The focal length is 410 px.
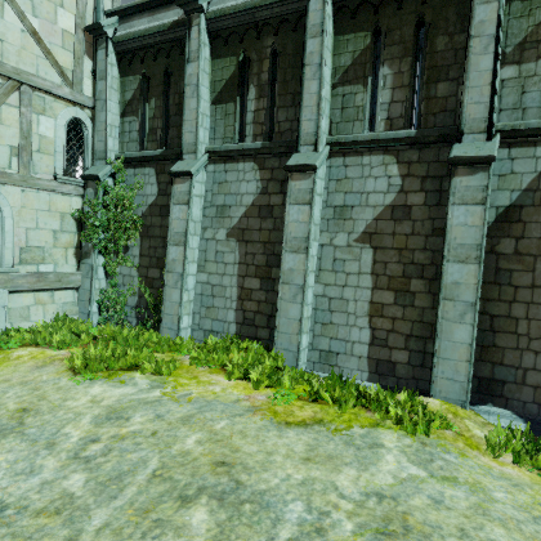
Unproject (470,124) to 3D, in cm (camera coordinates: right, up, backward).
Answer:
(405, 293, -815)

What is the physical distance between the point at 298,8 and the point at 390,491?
10.8 metres

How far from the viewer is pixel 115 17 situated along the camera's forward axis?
1350 cm

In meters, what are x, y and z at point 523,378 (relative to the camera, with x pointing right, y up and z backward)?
(4.93, -2.10, -7.63)

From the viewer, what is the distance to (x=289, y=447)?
552 cm

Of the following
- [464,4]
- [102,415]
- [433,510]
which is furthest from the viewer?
[464,4]

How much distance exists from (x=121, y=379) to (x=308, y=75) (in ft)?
26.2

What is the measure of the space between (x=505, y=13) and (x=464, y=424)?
26.5 feet

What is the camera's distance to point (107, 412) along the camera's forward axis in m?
6.84

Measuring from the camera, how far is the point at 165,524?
3.96 meters

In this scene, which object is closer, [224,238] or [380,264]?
[380,264]

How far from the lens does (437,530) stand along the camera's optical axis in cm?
392

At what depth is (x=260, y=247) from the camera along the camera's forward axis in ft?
35.8

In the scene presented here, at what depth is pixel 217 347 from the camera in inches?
398

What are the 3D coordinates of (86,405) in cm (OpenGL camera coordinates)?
(-313, -233, -722)

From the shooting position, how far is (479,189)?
7816mm

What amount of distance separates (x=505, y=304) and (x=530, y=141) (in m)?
3.27

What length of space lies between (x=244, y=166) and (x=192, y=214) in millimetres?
1933

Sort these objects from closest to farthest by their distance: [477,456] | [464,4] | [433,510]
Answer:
1. [433,510]
2. [477,456]
3. [464,4]

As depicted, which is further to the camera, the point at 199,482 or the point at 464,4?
the point at 464,4

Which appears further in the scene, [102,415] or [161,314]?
[161,314]

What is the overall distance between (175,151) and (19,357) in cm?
680

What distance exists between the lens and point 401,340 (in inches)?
349
